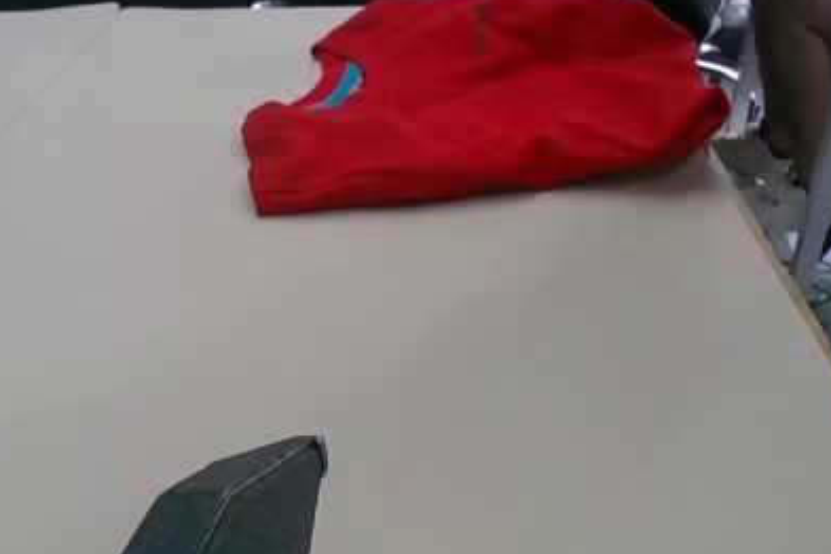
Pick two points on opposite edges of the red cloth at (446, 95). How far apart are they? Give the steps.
Actual size ≈ 25.0 cm
Endpoints: (246, 118), (693, 68)
Size in pixels = √((693 - 246)² + (118 - 68)²) = 450 px
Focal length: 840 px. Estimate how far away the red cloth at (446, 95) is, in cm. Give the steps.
Depth = focal length · actual size / size in pixels = 840 · 25.0 / 450 = 46.7 cm
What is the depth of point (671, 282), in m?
0.339
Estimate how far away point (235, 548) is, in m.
0.073
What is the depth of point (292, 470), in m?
0.091
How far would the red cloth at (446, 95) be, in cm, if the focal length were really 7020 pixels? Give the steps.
Depth = focal length · actual size / size in pixels = 7020 · 25.0 / 450 = 390.0 cm
